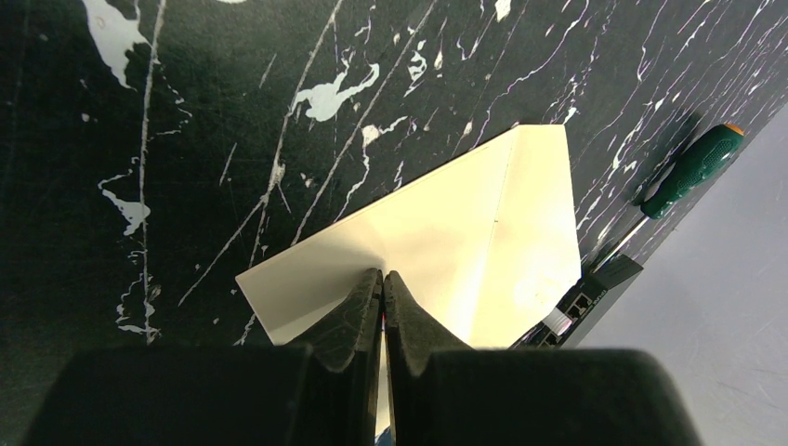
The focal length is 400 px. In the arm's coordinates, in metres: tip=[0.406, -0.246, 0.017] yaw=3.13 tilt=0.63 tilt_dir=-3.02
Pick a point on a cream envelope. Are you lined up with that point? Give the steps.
Cream envelope: at (471, 229)
Spot straight below the gripper: (378, 272)
Gap right in the picture ≈ 0.048 m
Gap up in the picture ≈ -0.006 m, after correcting for the viewing angle (in raw pixels, the point is above the landing spot)
Picture right, in the arm's axes = (cos(yaw), sin(yaw)) = (cos(3.13), sin(3.13)) = (-1.000, 0.012)
Picture up, in the arm's axes = (-sin(yaw), cos(yaw)) = (-0.012, -1.000)
Move = gap right × picture right + gap up × picture up = 0.048 × (-1.000, 0.012) + (-0.006) × (-0.012, -1.000) = (-0.048, 0.007) m
Goal = tip + move = (0.406, -0.246) + (-0.048, 0.007) = (0.358, -0.239) m
Length of the move = √((-0.048)² + 0.007²) = 0.049 m
Lined up (within 0.02 m)? 0.049 ≥ 0.02, so no
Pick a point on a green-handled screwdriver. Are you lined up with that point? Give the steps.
Green-handled screwdriver: at (704, 157)
Spot straight below the gripper: (378, 272)
Gap right in the picture ≈ 0.297 m
Gap up in the picture ≈ -0.065 m, after correcting for the viewing angle (in raw pixels, the point is above the landing spot)
Picture right, in the arm's axes = (cos(yaw), sin(yaw)) = (cos(3.13), sin(3.13)) = (-1.000, 0.012)
Picture up, in the arm's axes = (-sin(yaw), cos(yaw)) = (-0.012, -1.000)
Move = gap right × picture right + gap up × picture up = 0.297 × (-1.000, 0.012) + (-0.065) × (-0.012, -1.000) = (-0.296, 0.069) m
Goal = tip + move = (0.406, -0.246) + (-0.296, 0.069) = (0.110, -0.177) m
Length of the move = √((-0.296)² + 0.069²) = 0.304 m
Lined up (within 0.02 m)? 0.304 ≥ 0.02, so no
